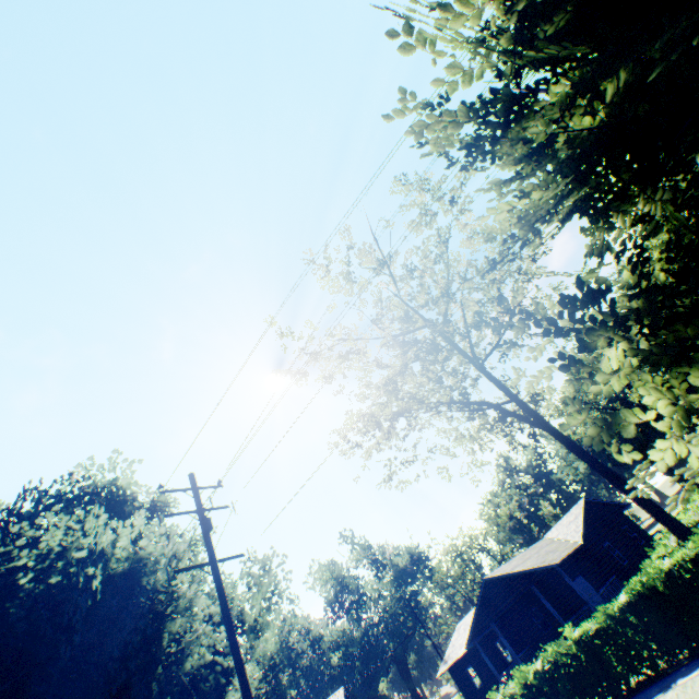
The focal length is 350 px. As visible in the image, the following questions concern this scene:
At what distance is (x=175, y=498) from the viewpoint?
91.6ft

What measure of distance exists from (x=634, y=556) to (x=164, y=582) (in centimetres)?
3312

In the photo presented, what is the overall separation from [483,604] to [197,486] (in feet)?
85.3

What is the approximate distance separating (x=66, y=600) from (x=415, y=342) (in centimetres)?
2013

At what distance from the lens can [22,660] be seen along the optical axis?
1414cm

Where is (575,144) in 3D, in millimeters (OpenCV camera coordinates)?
(1452, -1318, 2250)

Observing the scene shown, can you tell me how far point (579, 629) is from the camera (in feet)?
50.1

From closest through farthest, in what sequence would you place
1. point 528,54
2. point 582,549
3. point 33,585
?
point 528,54, point 33,585, point 582,549

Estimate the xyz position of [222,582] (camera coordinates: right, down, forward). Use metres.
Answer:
(-3.42, 6.26, 9.38)

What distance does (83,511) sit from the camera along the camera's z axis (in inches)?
678

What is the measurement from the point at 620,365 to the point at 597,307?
0.64 metres

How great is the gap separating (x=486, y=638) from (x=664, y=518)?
24.7m

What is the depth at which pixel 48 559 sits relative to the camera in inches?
570

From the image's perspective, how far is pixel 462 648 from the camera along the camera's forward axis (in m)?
32.3

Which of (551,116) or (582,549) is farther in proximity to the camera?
(582,549)

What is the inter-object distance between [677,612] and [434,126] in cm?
1809

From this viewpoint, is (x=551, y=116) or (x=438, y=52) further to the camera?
(x=551, y=116)

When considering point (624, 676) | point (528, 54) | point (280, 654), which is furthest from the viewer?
point (280, 654)

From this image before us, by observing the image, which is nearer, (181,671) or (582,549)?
(181,671)

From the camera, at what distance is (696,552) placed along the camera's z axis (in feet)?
39.2

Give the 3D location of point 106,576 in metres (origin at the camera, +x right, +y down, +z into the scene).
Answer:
(-11.21, 10.46, 16.12)

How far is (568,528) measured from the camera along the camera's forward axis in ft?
94.6

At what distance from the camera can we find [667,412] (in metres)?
1.62
